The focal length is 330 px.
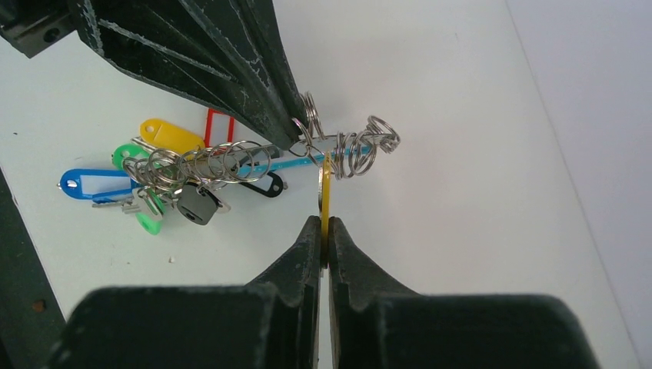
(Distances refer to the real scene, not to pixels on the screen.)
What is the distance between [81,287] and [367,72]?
331 mm

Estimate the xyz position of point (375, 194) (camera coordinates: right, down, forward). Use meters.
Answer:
(0.050, 0.010, 0.358)

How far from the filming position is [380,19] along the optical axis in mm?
406

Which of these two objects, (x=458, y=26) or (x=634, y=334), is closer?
(x=458, y=26)

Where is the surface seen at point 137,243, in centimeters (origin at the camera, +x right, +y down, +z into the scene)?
(-14.1, 4.3, 24.1)

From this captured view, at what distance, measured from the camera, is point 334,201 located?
1.084 ft

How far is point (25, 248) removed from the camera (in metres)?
0.217

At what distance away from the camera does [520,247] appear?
0.473 meters

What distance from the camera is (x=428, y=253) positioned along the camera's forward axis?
0.383 metres

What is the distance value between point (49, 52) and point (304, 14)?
0.739 ft

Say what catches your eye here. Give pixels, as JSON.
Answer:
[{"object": "keyring", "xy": [349, 147]}]

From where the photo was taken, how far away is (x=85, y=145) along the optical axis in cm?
23.4

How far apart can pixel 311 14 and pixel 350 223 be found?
0.742ft

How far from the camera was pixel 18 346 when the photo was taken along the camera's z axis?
20.4cm

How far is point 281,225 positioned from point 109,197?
0.440ft

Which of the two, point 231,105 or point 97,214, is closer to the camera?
point 231,105

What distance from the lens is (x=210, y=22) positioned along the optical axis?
9.9cm

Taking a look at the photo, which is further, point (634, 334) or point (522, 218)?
point (634, 334)
